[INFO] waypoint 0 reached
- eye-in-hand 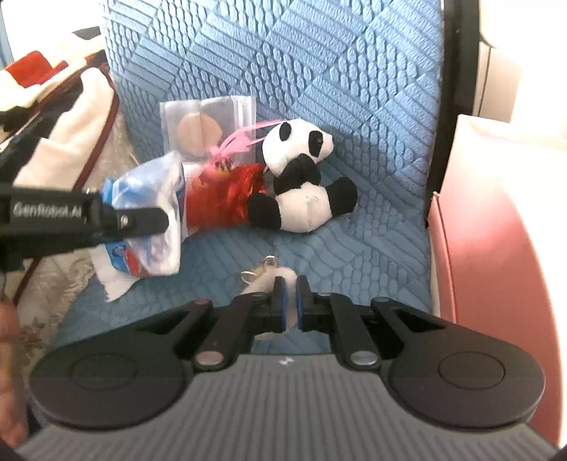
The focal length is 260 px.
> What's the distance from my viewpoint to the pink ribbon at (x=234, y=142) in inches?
Around 10.6 in.
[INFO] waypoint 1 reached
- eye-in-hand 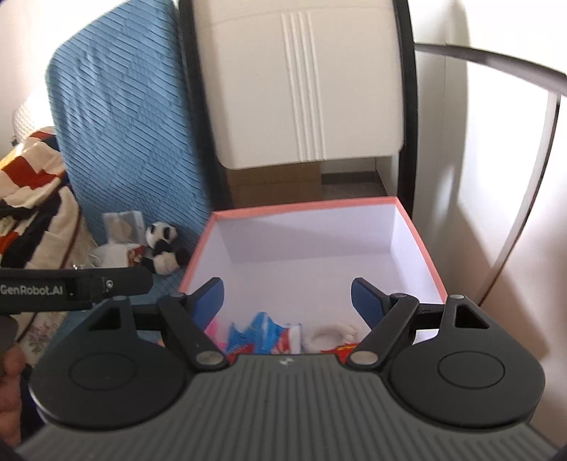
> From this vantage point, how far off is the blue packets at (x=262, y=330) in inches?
Around 12.0 in.
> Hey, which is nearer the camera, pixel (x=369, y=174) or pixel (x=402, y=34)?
Pixel (x=402, y=34).
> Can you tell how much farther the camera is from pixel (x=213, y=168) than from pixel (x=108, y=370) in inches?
Around 14.1 in.
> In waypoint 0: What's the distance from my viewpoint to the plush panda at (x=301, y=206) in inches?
Around 9.0 in.
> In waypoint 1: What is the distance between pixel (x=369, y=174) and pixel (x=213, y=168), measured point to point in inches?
Around 43.1 in.
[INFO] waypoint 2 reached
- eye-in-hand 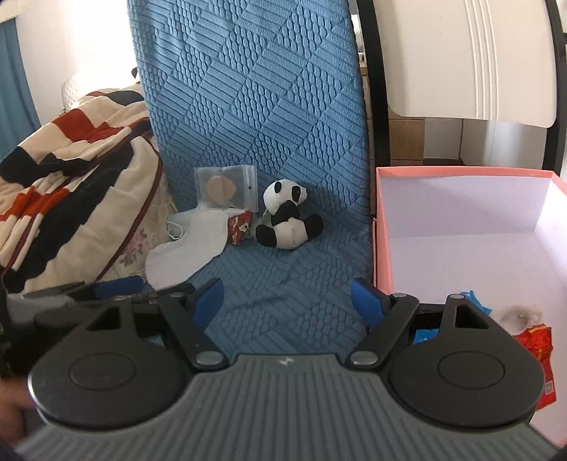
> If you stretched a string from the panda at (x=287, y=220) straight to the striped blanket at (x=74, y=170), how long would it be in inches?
Around 17.1 in.
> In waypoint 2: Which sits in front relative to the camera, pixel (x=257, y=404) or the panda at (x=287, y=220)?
Pixel (x=257, y=404).
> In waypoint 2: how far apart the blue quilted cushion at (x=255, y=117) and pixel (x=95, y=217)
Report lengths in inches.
Around 11.4 in.
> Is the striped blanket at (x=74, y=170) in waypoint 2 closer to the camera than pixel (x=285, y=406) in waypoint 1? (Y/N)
N.
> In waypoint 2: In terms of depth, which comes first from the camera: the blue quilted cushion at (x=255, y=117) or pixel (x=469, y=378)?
Pixel (x=469, y=378).
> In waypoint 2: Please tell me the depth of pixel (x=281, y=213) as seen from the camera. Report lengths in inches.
Around 15.0 in.
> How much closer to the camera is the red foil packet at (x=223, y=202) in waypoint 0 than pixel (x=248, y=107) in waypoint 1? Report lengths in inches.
4.8 in.
